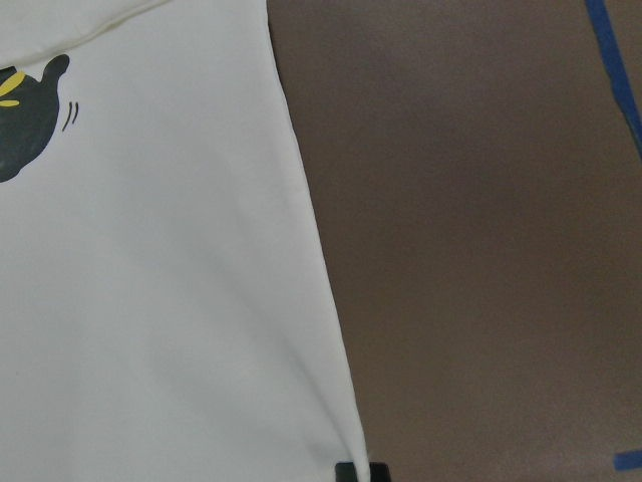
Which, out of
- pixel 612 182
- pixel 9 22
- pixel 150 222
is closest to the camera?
pixel 612 182

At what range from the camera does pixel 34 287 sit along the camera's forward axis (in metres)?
0.331

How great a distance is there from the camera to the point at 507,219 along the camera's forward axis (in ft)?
0.905

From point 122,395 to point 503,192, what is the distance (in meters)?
0.280

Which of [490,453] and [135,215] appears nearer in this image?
[490,453]

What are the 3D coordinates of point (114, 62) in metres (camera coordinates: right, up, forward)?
(-0.145, 0.124, 0.324)

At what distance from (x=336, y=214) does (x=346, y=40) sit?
11.1cm

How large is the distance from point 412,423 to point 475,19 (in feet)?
0.818

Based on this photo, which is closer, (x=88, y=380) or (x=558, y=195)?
(x=558, y=195)

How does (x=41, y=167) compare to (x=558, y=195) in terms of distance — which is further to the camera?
(x=41, y=167)

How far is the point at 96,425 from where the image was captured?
0.318m

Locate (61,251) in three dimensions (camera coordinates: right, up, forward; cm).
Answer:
(-18.4, -0.9, 32.8)

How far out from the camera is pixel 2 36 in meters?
0.344

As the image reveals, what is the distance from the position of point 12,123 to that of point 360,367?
305 mm

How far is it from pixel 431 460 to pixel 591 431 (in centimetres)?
9.2

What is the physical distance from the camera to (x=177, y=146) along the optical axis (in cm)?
31.4

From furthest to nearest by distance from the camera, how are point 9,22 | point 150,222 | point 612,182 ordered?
point 9,22 > point 150,222 > point 612,182

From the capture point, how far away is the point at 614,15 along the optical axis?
0.267 meters

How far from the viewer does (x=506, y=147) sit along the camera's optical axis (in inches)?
10.90

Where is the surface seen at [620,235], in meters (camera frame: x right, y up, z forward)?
(0.170, 0.002, 0.264)

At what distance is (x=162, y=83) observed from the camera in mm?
317

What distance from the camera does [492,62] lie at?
279mm

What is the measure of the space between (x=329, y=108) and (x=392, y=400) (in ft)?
0.616
